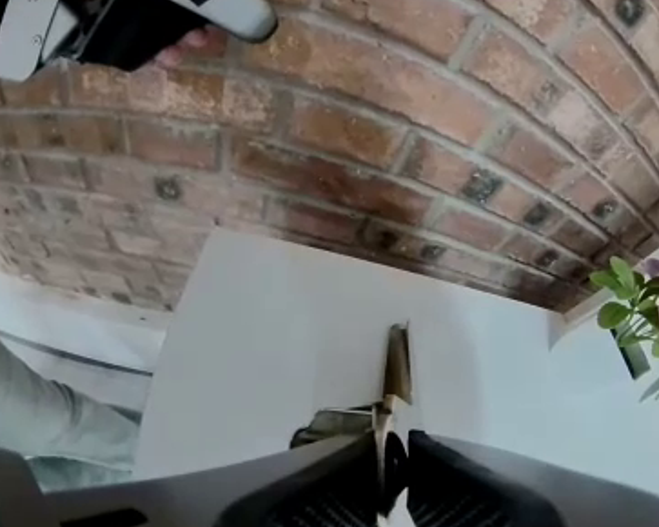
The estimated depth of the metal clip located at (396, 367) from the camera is 15 cm.
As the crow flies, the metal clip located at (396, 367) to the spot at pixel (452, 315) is 7 cm.
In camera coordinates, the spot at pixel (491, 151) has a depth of 24 cm.
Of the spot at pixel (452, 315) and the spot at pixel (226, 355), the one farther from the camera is the spot at pixel (452, 315).
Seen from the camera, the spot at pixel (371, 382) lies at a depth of 15 cm.
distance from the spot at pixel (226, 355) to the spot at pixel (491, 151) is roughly 29 cm
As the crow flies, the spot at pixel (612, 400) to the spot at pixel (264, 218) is 46 cm.
